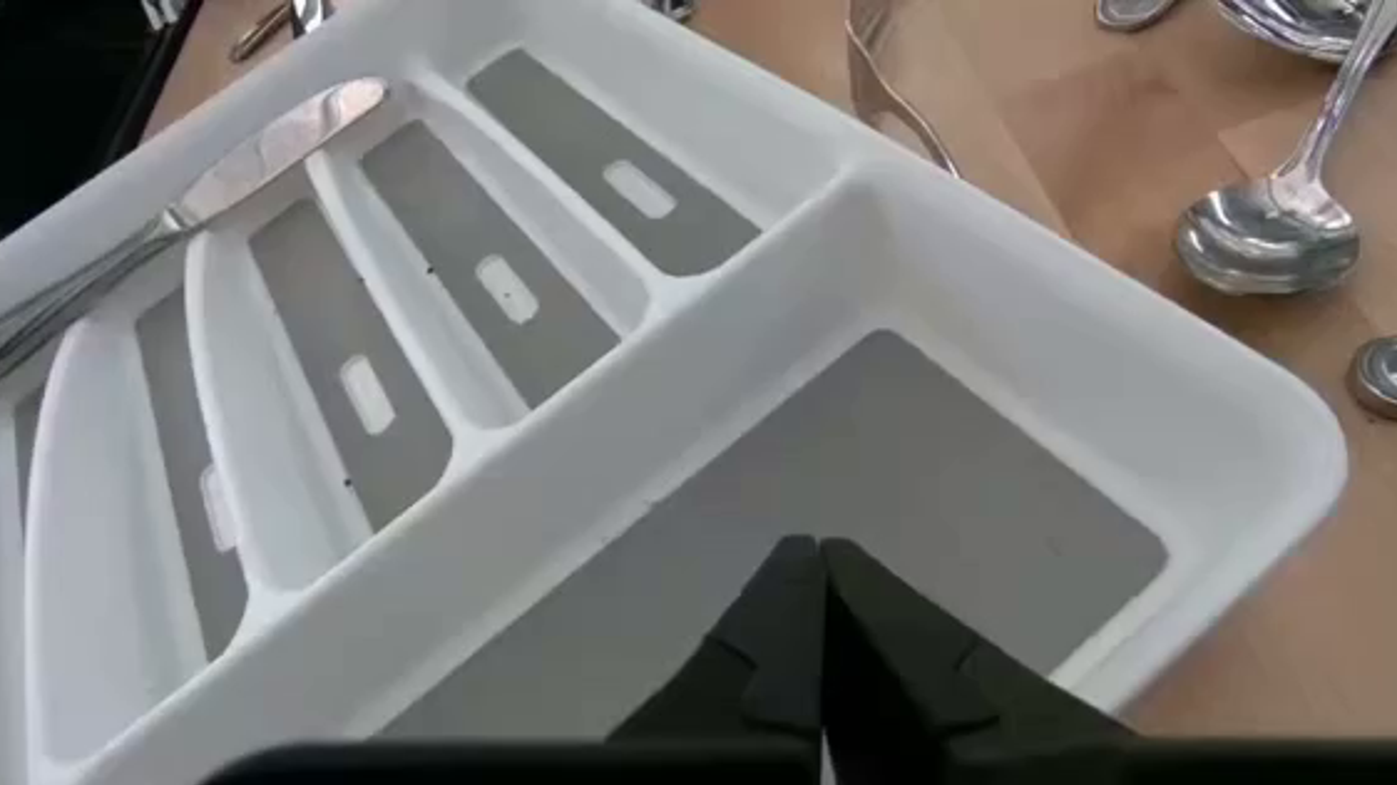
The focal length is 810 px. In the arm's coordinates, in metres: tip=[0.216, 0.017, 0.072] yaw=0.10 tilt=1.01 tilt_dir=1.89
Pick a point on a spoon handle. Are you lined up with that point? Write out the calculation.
Spoon handle: at (1363, 60)
Going straight down, the gripper lands at: (906, 735)
Offset right in the picture: about 0.148 m
Offset up in the picture: about 0.169 m
Picture right, in the arm's axes = (cos(yaw), sin(yaw)) = (cos(0.10), sin(0.10)) = (0.995, 0.100)
Picture up, in the arm's axes = (-sin(yaw), cos(yaw)) = (-0.100, 0.995)
Move = offset right * picture right + offset up * picture up = 0.148 * (0.995, 0.100) + 0.169 * (-0.100, 0.995) = (0.130, 0.183) m
Target = tip + move = (0.216, 0.017) + (0.130, 0.183) = (0.346, 0.200) m
Length of the move = sqrt(0.130^2 + 0.183^2) = 0.224 m
Lined up (within 0.02 m)? 0.224 >= 0.02, so no
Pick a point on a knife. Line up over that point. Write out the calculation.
Knife: at (8, 339)
Going straight down, the gripper lands at: (906, 735)
Offset right in the picture: about -0.351 m
Offset up in the picture: about 0.181 m
Picture right, in the arm's axes = (cos(yaw), sin(yaw)) = (cos(0.10), sin(0.10)) = (0.995, 0.100)
Picture up, in the arm's axes = (-sin(yaw), cos(yaw)) = (-0.100, 0.995)
Move = offset right * picture right + offset up * picture up = -0.351 * (0.995, 0.100) + 0.181 * (-0.100, 0.995) = (-0.367, 0.145) m
Target = tip + move = (0.216, 0.017) + (-0.367, 0.145) = (-0.151, 0.162) m
Length of the move = sqrt((-0.367)^2 + 0.145^2) = 0.395 m
Lined up to begin with (within 0.02 m)? 0.395 >= 0.02, so no
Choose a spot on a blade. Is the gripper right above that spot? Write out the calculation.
Blade: at (311, 122)
Going straight down, the gripper lands at: (906, 735)
Offset right in the picture: about -0.223 m
Offset up in the picture: about 0.270 m
Picture right, in the arm's axes = (cos(yaw), sin(yaw)) = (cos(0.10), sin(0.10)) = (0.995, 0.100)
Picture up, in the arm's axes = (-sin(yaw), cos(yaw)) = (-0.100, 0.995)
Move = offset right * picture right + offset up * picture up = -0.223 * (0.995, 0.100) + 0.270 * (-0.100, 0.995) = (-0.249, 0.246) m
Target = tip + move = (0.216, 0.017) + (-0.249, 0.246) = (-0.033, 0.263) m
Length of the move = sqrt((-0.249)^2 + 0.246^2) = 0.350 m
Lined up (within 0.02 m)? 0.350 >= 0.02, so no
